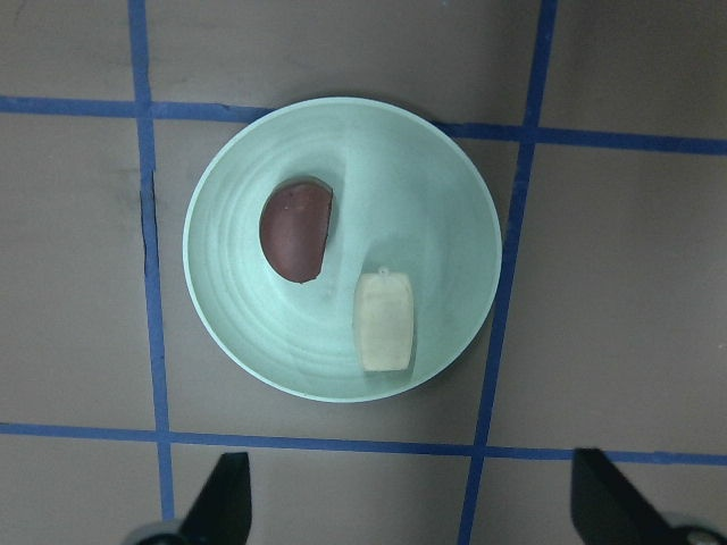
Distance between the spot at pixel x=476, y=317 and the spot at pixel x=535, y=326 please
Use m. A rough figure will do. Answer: About 0.06 meters.
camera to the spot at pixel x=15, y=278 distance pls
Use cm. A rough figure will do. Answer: About 36 centimeters.
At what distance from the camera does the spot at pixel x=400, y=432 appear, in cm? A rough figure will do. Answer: About 40 centimeters.
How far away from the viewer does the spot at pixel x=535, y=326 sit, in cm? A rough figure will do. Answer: About 38 centimeters.
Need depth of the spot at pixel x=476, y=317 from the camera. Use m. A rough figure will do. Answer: About 0.35 meters.
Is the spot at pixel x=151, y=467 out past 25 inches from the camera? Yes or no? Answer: No.
